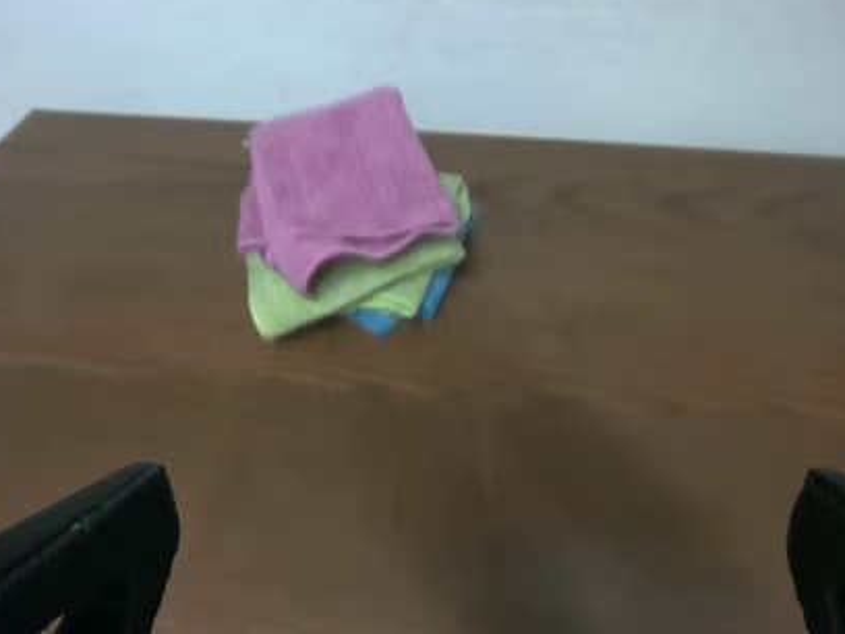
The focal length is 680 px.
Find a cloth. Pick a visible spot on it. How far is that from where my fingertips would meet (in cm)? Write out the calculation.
Where the fingertips would meet: at (470, 500), depth ≈ 9.5 cm
Cloth: at (344, 197), depth ≈ 50.2 cm
Ahead = object depth - fingertip depth = 50.2 - 9.5 = 40.7 cm
Right of the fingertips ≈ -9.8 cm
Down from the fingertips ≈ -8.2 cm
Total distance = √(ahead² + right² + down²) = √(40.7² + (-9.8)² + (-8.2)²) = 42.7 cm
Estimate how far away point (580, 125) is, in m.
0.77
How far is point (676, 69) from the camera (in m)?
0.72
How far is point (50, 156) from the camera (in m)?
0.71
